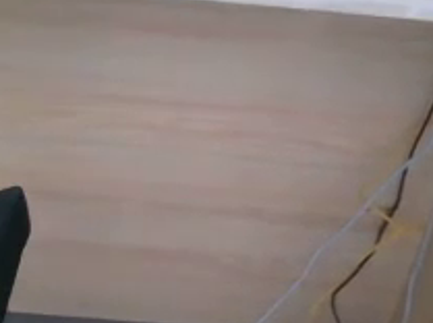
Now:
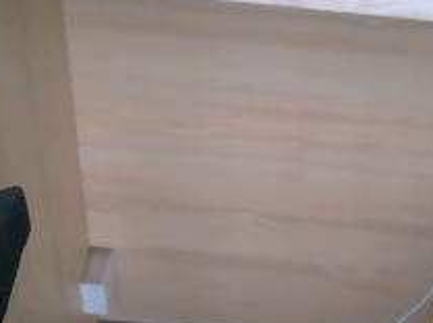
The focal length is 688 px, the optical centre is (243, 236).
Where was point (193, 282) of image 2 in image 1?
[90, 272]
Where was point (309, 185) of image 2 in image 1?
[186, 173]
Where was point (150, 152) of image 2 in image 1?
[25, 140]
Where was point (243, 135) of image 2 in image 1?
[113, 123]
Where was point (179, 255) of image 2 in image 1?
[71, 245]
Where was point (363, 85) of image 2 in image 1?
[222, 72]
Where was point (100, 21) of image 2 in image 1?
out of view
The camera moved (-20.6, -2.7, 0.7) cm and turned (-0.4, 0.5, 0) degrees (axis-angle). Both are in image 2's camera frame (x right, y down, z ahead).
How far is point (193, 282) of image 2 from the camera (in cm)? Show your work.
Same point in image 1: (90, 272)
Lens distortion: small
Without the rotation = (90, 272) rotated by (0.4, -0.5, 0) degrees = (84, 267)
Parallax in x = 84 - 193 = -109 px
Pixels from centre = 84 - 243 = -159 px
Depth = (focal length * move right - pixels from centre * move ahead) / parallax = (688 * (-20.6) - (-159) * 0.7) / (-109) = (-14172.8 - (-111.3)) / (-109) = -14061.5 / (-109) = 129.0 cm
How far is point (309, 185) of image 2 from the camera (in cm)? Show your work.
Same point in image 1: (186, 173)
Lens distortion: small
Without the rotation = (186, 173) rotated by (0.4, -0.5, 0) degrees = (180, 168)
Parallax in x = 180 - 309 = -129 px
Pixels from centre = 180 - 243 = -63 px
Depth = (focal length * move right - pixels from centre * move ahead) / parallax = (688 * (-20.6) - (-63) * 0.7) / (-129) = (-14172.8 - (-44.1)) / (-129) = -14128.7 / (-129) = 109.5 cm
